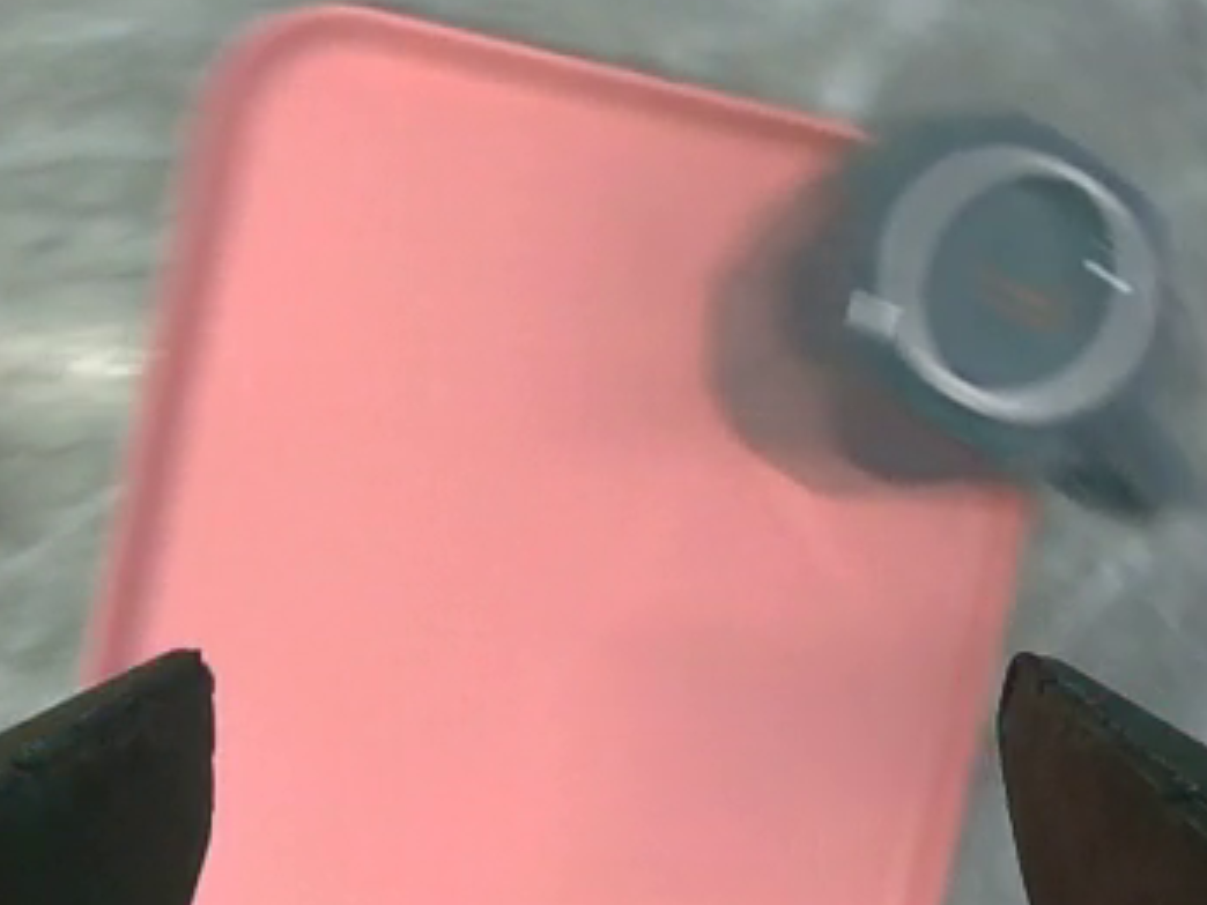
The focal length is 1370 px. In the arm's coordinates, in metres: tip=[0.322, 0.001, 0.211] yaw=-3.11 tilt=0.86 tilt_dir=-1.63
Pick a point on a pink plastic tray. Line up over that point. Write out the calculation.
Pink plastic tray: pixel (601, 709)
Where the gripper would land: (560, 576)
Offset right in the image ≈ 0.011 m
Offset up in the image ≈ -0.034 m
Image right, in the arm's axes = (cos(yaw), sin(yaw)) = (cos(-3.11), sin(-3.11)) = (-1.000, -0.032)
Image up, in the arm's axes = (-sin(yaw), cos(yaw)) = (0.032, -1.000)
Move = offset right * image right + offset up * image up = 0.011 * (-1.000, -0.032) + (-0.034) * (0.032, -1.000) = (-0.012, 0.034) m
Goal = tip + move = (0.322, 0.001) + (-0.012, 0.034) = (0.310, 0.035) m
Length of the move = sqrt((-0.012)^2 + 0.034^2) = 0.036 m
Lined up already (within 0.02 m)? 0.036 >= 0.02, so no
